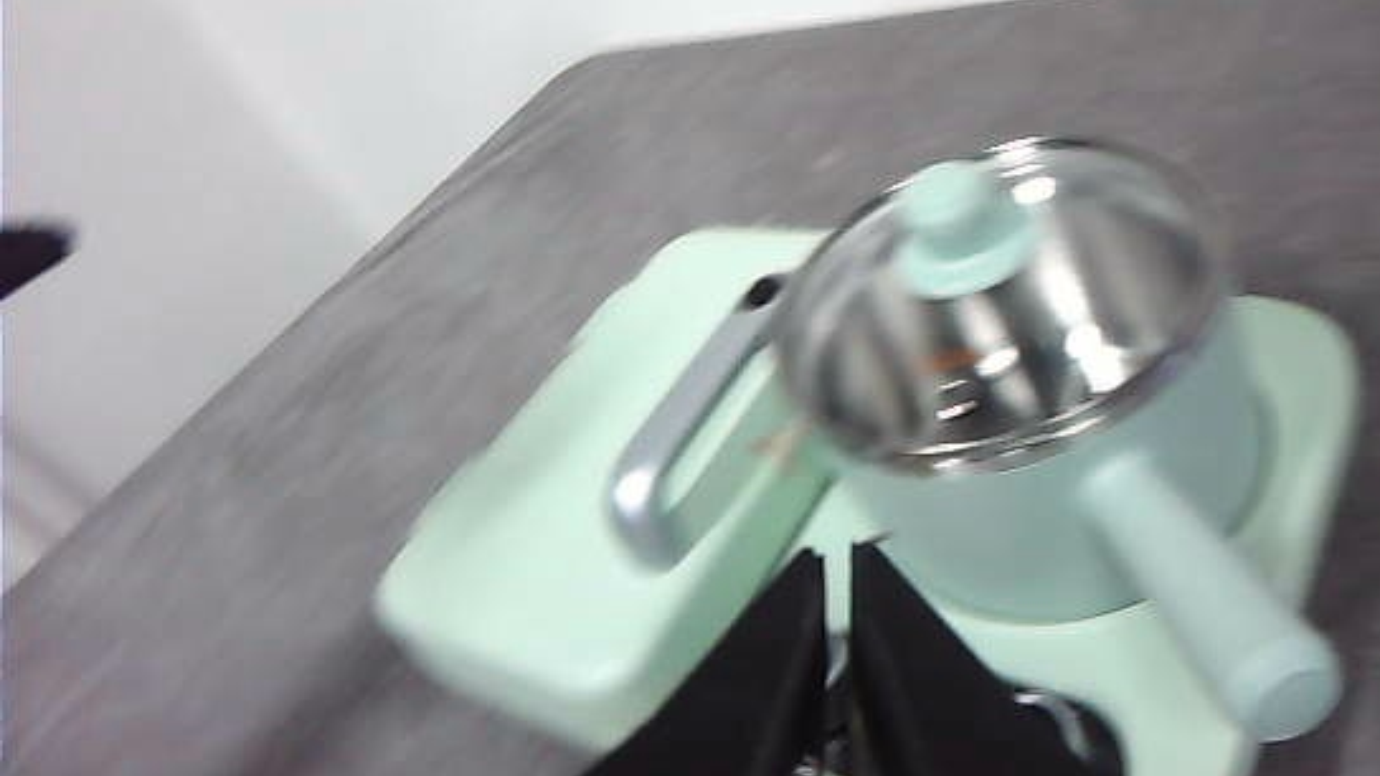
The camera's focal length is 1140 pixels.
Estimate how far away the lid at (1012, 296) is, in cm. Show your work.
Actual size: about 15.2 cm
Edges: (805, 409), (1200, 195)
Apparent size = sqrt((1200 - 805)^2 + (409 - 195)^2) = 449 px
Depth = focal length * actual size / apparent size = 1140 * 15.2 / 449 = 38.6 cm
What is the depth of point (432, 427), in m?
0.740
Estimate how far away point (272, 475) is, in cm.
77.4
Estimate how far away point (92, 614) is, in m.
0.732
